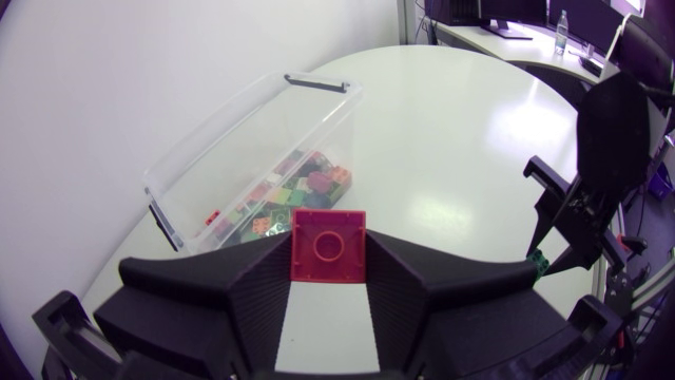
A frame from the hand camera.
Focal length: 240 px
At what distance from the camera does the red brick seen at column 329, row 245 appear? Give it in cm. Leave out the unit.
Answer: 9.9
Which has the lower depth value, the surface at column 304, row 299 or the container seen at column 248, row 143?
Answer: surface at column 304, row 299
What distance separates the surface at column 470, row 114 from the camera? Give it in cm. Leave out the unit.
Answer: 48.4
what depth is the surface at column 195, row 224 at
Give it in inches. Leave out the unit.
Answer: 13.0
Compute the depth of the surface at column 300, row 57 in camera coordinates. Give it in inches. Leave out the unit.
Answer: 29.0
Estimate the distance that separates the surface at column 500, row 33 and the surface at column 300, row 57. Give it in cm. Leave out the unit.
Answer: 112.1
